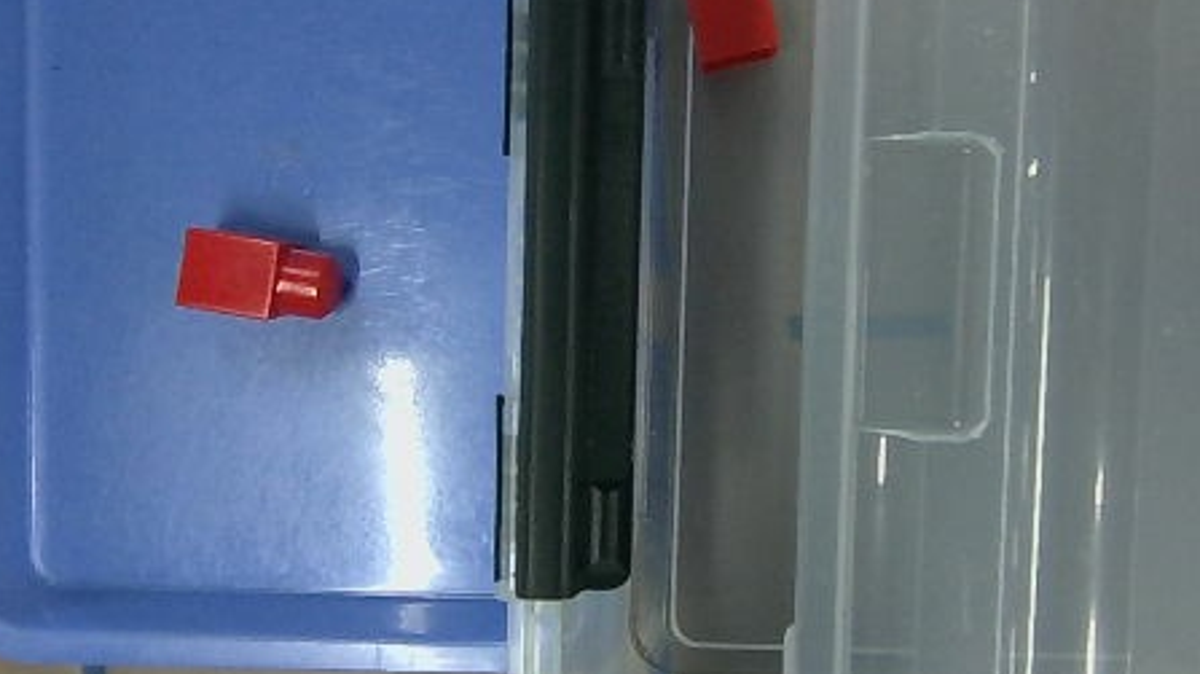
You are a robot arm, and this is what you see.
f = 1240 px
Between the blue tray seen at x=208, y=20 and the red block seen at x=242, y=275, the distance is 110 mm.
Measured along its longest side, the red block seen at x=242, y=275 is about 61 mm.
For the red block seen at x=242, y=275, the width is 31 mm.
